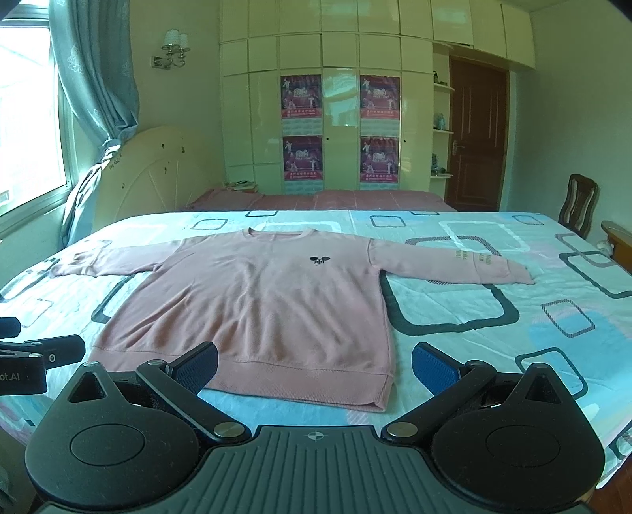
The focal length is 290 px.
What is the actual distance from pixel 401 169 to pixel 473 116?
1312 mm

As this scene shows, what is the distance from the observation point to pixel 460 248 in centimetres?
70.5

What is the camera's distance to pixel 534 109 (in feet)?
7.42

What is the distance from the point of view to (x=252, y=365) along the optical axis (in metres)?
0.37

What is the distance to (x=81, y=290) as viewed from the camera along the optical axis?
0.52m

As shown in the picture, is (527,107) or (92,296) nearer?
(92,296)

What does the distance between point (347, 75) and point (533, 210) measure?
2.48 m

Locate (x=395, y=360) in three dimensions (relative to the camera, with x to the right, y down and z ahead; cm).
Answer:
(10.6, 11.7, 37.3)

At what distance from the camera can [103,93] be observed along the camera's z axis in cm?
88.1

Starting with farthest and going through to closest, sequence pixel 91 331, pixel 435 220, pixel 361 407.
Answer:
pixel 435 220 → pixel 91 331 → pixel 361 407

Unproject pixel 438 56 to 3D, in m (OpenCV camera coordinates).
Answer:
(1.355, -2.405, 2.411)

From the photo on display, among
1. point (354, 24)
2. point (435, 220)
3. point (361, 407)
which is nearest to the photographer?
point (361, 407)

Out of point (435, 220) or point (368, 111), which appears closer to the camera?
point (435, 220)

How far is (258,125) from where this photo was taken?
2.60 meters

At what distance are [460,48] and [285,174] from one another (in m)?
2.37

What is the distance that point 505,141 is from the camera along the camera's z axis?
2.88 meters

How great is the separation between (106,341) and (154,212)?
1423 mm

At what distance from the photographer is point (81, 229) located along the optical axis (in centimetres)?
97.5

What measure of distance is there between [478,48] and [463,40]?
0.18m

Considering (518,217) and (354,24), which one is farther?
(354,24)

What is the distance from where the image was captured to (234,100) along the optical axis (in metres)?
2.46

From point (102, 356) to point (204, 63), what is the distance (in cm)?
266.2

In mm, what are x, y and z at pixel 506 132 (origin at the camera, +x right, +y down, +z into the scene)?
(2391, -1767, 2814)
